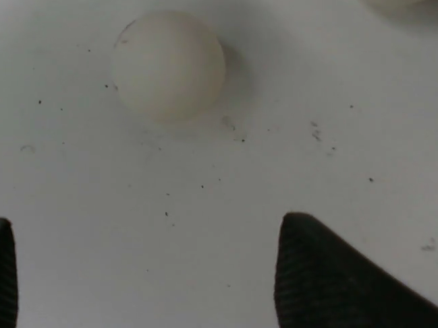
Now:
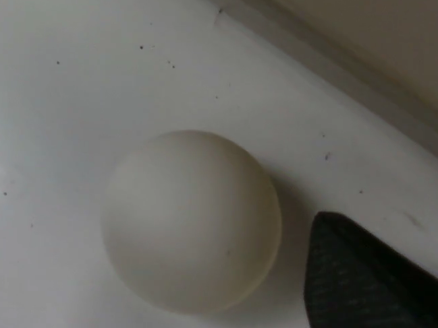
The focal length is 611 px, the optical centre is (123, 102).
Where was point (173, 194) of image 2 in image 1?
out of view
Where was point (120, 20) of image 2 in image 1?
out of view
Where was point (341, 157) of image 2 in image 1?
out of view
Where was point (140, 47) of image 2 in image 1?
out of view
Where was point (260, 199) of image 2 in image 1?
out of view
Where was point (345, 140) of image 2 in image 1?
out of view
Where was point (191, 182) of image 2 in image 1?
out of view
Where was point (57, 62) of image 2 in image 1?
out of view
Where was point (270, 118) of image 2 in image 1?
out of view
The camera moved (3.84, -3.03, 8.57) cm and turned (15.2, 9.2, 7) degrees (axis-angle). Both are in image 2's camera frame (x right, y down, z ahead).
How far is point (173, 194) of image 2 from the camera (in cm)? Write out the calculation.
In image 1: out of view, so can't triangulate
Estimated depth ≈ 13.1 cm
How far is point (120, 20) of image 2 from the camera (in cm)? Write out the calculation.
In image 1: out of view, so can't triangulate
Estimated depth ≈ 18.0 cm
